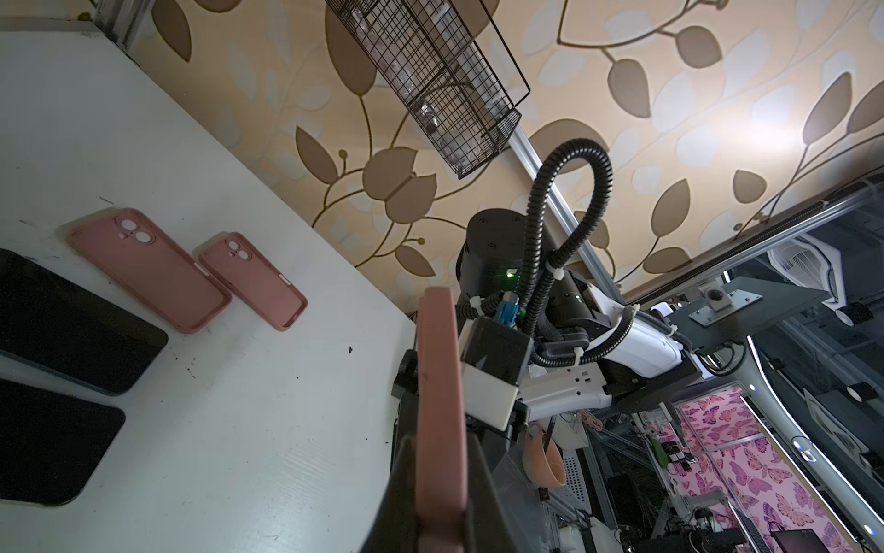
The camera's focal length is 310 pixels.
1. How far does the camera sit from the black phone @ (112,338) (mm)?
300 millimeters
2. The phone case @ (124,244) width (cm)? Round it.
8 centimeters
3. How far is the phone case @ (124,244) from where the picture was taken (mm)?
349 millimeters
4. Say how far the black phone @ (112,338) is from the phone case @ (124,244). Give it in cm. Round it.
11 centimeters
